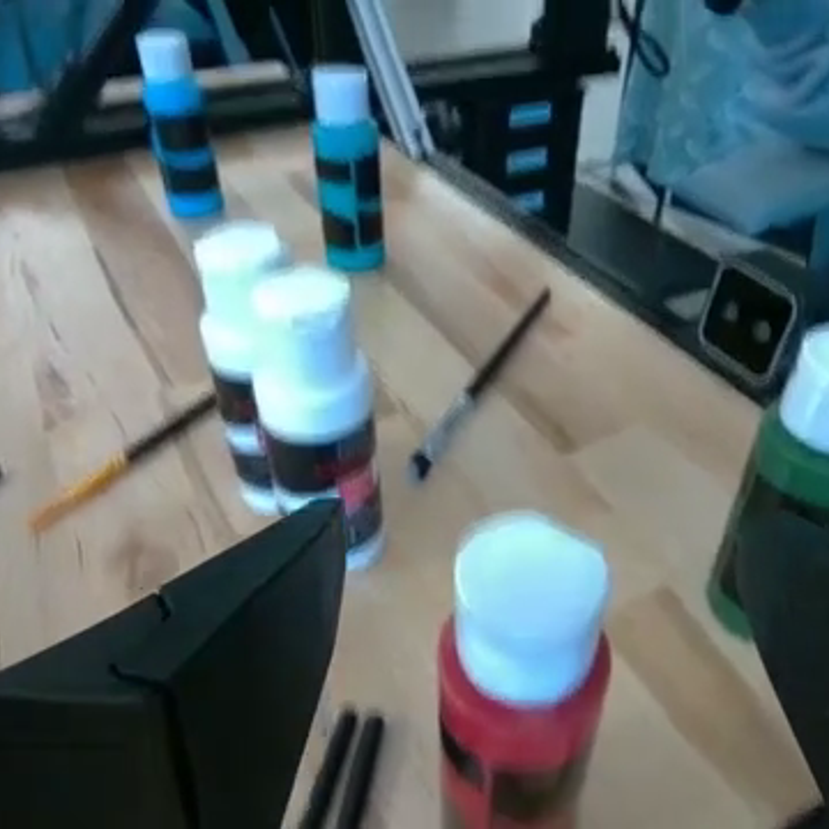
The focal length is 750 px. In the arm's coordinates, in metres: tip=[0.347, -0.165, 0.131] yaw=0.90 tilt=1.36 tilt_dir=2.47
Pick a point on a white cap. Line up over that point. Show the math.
White cap: at (521, 668)
Where the gripper would land: (541, 654)
Error right in the image ≈ -0.003 m
Error up in the image ≈ 0.000 m
Image right, in the arm's axes = (cos(yaw), sin(yaw)) = (cos(0.90), sin(0.90)) = (0.622, 0.783)
Image up, in the arm's axes = (-sin(yaw), cos(yaw)) = (-0.783, 0.622)
Move = error right × image right + error up × image up = -0.003 × (0.622, 0.783) + 0.000 × (-0.783, 0.622) = (-0.002, -0.002) m
Goal = tip + move = (0.347, -0.165) + (-0.002, -0.002) = (0.345, -0.167) m
Length of the move = √((-0.002)² + (-0.002)²) = 0.003 m
Lined up already (within 0.02 m)? 0.003 < 0.02, so yes
